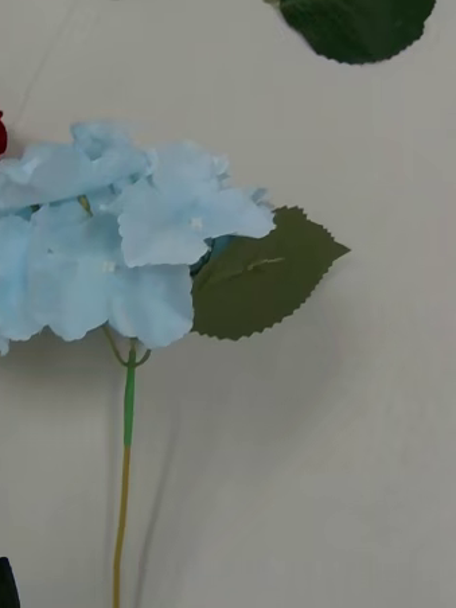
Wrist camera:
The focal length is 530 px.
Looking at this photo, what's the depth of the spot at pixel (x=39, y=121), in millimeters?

336 mm

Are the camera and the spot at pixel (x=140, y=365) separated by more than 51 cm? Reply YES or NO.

NO

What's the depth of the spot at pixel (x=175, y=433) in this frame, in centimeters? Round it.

29 cm

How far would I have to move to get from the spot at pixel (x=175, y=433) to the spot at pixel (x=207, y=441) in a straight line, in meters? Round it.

0.02 m

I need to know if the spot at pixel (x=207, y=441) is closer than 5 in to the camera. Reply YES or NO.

NO

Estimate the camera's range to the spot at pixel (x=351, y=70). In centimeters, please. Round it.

33 cm

